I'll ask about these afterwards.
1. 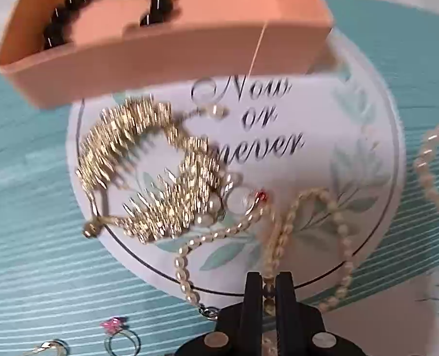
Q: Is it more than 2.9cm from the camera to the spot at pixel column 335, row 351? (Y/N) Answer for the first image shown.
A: Y
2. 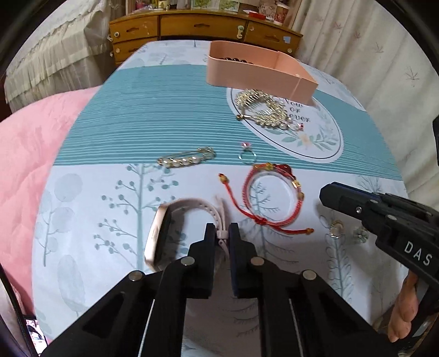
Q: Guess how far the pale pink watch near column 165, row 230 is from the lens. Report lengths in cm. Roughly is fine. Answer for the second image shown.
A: around 12cm
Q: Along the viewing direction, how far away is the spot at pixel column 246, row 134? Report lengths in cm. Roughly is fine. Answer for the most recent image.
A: around 18cm
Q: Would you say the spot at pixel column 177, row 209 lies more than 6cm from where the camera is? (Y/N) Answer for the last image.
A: Y
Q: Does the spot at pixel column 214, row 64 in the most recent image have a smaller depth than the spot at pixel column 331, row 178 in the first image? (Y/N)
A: N
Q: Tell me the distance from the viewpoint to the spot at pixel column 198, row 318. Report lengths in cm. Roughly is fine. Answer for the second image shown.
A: around 10cm
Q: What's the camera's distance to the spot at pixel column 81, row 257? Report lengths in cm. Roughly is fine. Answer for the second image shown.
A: around 10cm
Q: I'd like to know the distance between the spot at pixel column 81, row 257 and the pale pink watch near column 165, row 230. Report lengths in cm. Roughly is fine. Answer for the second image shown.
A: around 9cm
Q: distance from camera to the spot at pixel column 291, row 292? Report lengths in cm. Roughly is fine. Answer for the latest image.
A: around 6cm
